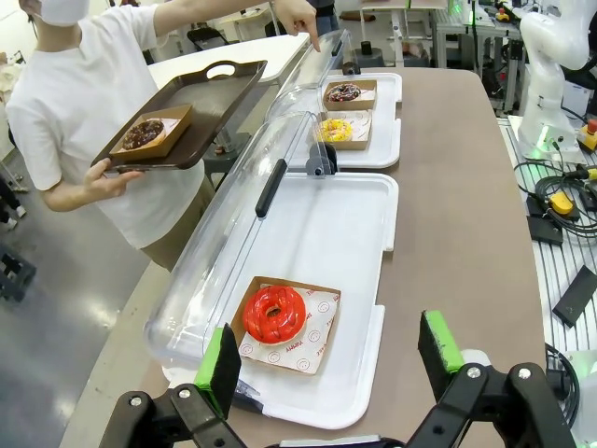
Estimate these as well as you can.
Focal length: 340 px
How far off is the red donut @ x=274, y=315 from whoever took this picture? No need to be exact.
47 cm

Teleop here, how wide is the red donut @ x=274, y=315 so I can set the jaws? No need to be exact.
9 cm

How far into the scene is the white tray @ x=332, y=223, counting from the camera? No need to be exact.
60 cm

